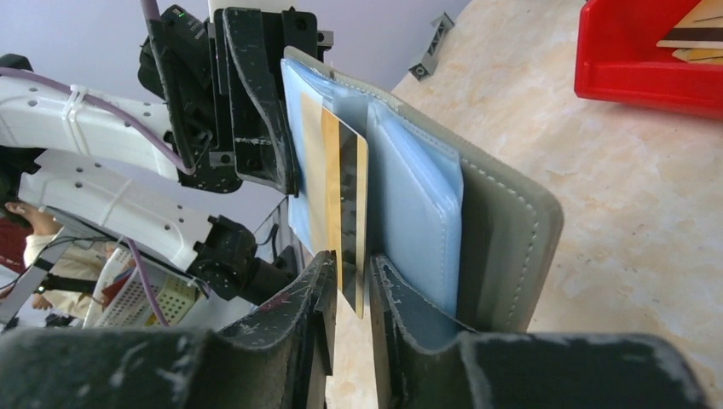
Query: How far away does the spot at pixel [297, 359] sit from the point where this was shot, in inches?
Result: 2.9 in
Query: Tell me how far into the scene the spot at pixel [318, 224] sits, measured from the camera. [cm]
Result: 16.4 cm
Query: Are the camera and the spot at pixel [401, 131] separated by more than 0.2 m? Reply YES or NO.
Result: NO
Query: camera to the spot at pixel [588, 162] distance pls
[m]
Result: 0.295 m
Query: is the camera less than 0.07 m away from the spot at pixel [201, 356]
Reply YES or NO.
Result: YES
